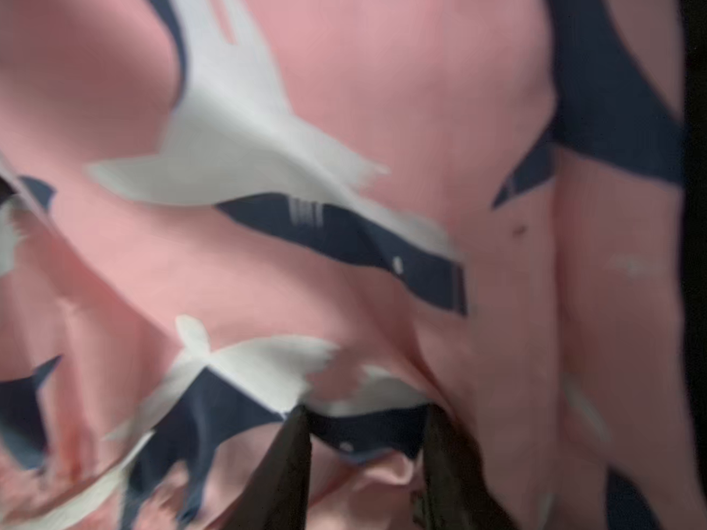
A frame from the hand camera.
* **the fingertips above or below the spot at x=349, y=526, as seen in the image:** above
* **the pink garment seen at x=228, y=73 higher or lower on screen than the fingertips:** higher
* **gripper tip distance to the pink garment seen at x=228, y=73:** 3 in
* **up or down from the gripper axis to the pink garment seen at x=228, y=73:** up
